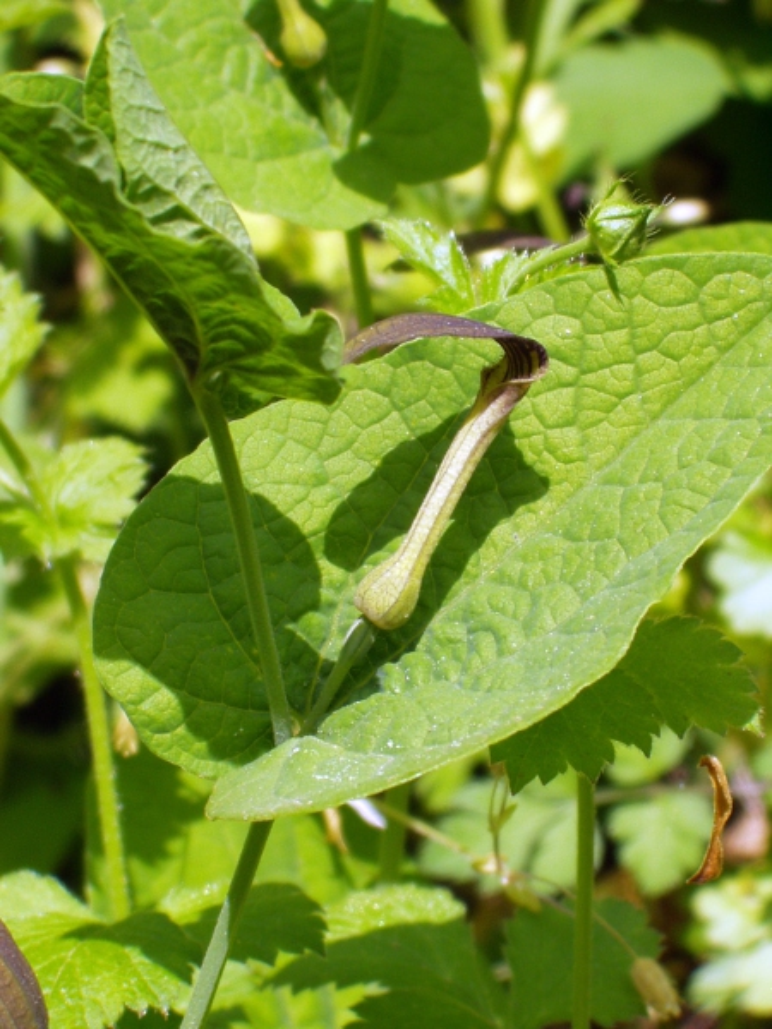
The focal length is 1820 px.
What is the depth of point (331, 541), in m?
0.182
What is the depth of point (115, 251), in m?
0.155
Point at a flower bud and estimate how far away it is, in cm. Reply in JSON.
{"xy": [620, 227], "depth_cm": 17.2}
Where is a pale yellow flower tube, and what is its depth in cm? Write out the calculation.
Pixel: (450, 484)
Edge pixels: (374, 621), (532, 340)
Size in pixels = sqrt((532 - 374)^2 + (621 - 340)^2) = 322 px
True size: about 3.0 cm
Depth = focal length * true size / size in pixels = 1820 * 3.0 / 322 = 17.0 cm
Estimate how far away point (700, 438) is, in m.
0.169
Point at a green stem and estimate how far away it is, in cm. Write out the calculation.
Pixel: (98, 743)
Edge pixels: (71, 558), (122, 918)
Size in pixels = sqrt((122 - 71)^2 + (918 - 558)^2) = 364 px
True size: about 4.3 cm
Depth = focal length * true size / size in pixels = 1820 * 4.3 / 364 = 21.5 cm
